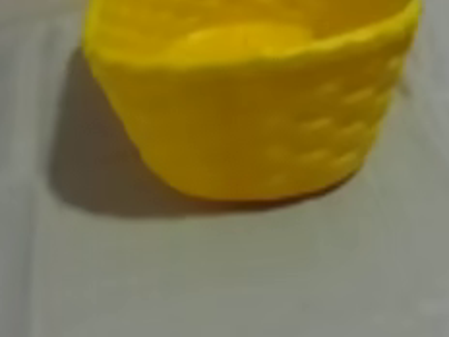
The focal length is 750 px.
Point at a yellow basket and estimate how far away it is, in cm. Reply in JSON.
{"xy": [254, 12], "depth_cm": 58.4}
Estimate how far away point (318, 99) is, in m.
0.389
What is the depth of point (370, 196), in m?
0.449
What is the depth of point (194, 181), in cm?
44.1
